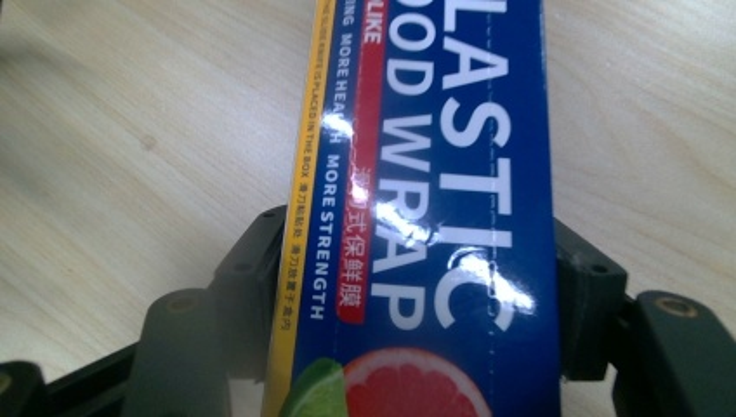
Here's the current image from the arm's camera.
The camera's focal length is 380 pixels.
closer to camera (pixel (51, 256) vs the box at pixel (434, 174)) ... the box at pixel (434, 174)
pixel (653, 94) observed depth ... 0.133 metres
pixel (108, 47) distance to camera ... 0.148 metres
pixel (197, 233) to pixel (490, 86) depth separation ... 0.063 metres
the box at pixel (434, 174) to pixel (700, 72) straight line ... 0.137 metres
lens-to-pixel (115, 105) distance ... 0.142 metres
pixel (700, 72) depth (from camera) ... 0.134 metres
